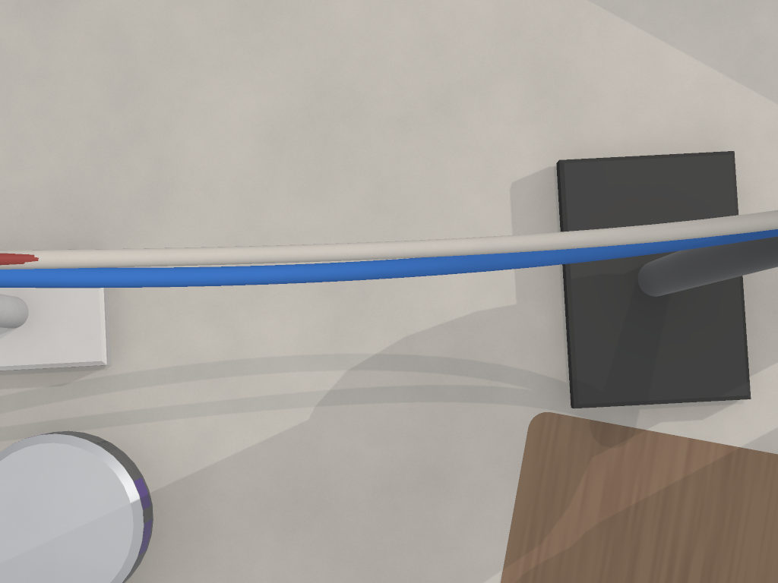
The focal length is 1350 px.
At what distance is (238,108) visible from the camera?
67.5 centimetres

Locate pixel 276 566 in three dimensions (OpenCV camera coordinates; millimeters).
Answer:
(-55, 135, 663)

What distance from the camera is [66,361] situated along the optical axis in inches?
25.73

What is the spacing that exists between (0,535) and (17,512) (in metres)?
0.013

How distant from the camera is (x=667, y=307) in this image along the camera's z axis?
656mm

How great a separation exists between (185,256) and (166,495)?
0.299 meters

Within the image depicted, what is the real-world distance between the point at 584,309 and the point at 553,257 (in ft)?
0.651

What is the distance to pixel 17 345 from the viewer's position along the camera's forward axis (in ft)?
2.145

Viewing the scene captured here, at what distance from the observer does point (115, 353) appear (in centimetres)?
66.9

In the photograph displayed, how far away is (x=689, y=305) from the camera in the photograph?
2.152ft

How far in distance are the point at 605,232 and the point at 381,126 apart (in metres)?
0.289

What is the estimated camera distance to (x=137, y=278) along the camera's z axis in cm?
46.4

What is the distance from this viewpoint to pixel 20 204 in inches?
26.48

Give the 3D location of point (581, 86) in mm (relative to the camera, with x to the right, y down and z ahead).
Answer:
(97, -103, 677)

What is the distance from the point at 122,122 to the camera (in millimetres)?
675

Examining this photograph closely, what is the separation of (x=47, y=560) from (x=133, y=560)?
1.56 inches

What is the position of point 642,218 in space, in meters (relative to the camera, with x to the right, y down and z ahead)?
(0.124, -0.036, 0.658)

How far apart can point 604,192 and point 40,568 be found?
1.057ft
